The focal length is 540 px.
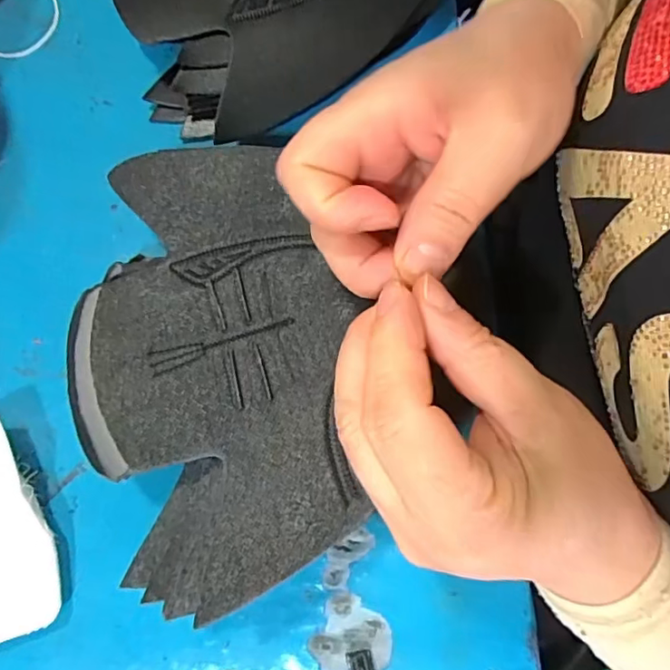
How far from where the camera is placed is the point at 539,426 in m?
0.17

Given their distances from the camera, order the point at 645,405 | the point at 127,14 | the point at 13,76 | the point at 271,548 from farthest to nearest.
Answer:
the point at 13,76 > the point at 127,14 > the point at 271,548 > the point at 645,405

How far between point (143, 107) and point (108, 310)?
14.5 cm

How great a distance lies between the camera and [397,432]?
0.15 meters

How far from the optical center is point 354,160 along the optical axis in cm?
17.7

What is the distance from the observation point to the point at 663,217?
179 millimetres

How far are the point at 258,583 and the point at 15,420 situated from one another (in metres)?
0.16

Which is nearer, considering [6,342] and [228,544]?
[228,544]

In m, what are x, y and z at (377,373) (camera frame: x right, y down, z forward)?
(0.012, 0.011, 0.156)

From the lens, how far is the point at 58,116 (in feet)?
1.07

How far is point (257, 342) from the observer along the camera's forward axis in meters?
0.24

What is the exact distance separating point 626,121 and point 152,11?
24.3 cm

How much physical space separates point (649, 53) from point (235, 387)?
7.75 inches

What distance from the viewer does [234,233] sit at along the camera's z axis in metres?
0.25

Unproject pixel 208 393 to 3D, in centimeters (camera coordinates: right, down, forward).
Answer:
(-5.5, 2.5, 23.6)

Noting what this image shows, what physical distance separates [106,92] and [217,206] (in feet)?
0.46

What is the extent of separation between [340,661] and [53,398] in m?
0.19

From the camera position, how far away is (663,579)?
178 millimetres

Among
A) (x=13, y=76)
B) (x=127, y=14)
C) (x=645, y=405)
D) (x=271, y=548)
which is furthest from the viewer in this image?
(x=13, y=76)

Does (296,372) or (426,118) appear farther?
(296,372)

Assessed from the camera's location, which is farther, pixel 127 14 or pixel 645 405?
pixel 127 14

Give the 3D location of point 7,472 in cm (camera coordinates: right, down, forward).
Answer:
(-15.6, 6.5, 25.8)

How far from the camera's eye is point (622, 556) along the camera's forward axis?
0.559 ft
